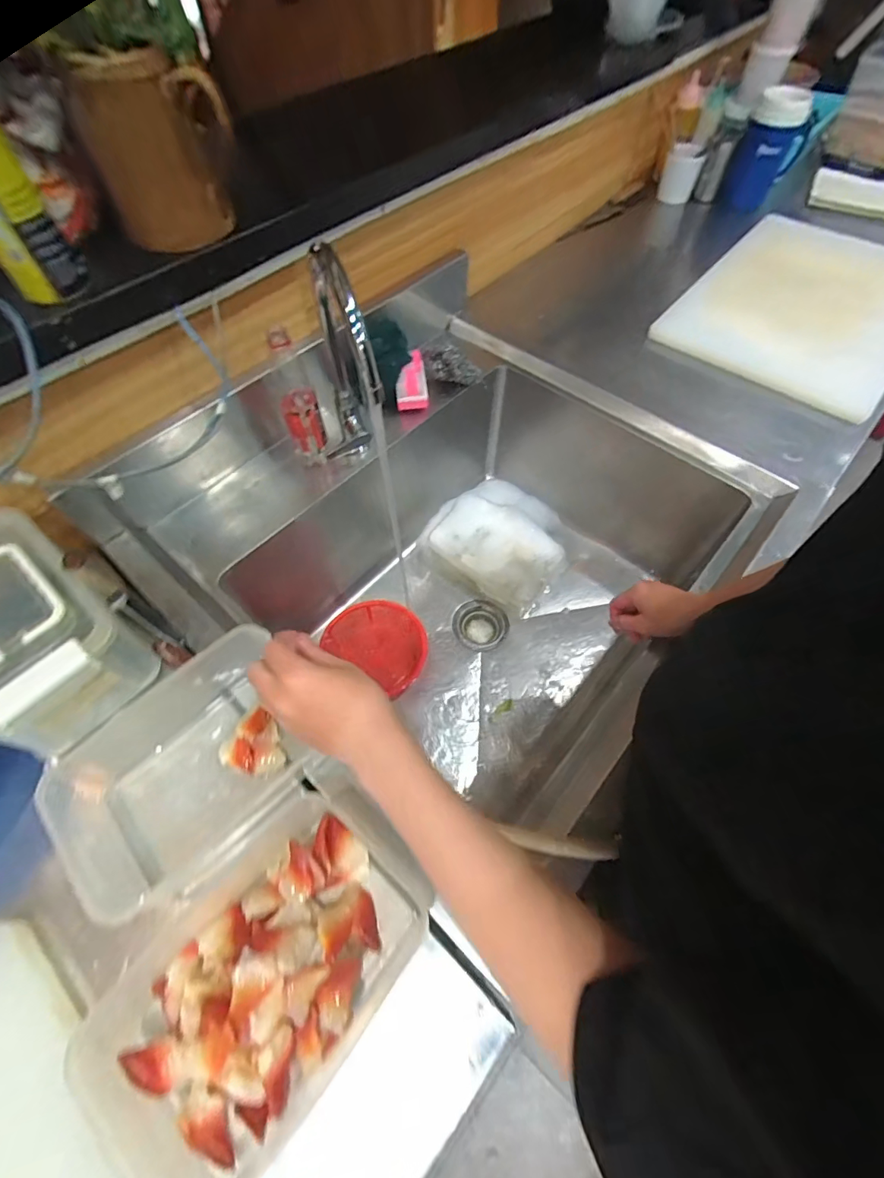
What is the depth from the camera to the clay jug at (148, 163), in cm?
50.8
